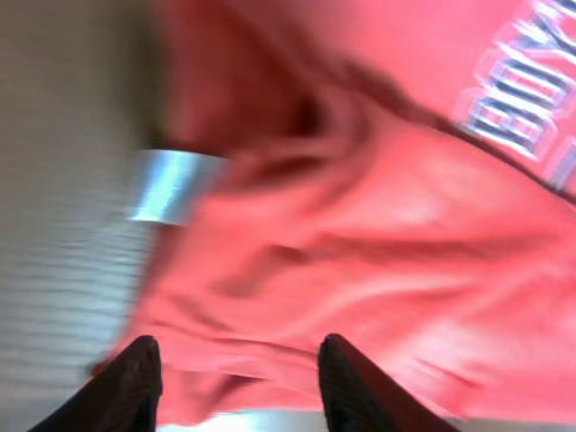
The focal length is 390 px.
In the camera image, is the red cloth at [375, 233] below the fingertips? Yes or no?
No.

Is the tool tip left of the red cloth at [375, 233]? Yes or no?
Yes.

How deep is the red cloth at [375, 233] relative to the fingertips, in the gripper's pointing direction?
Around 3.7 in.

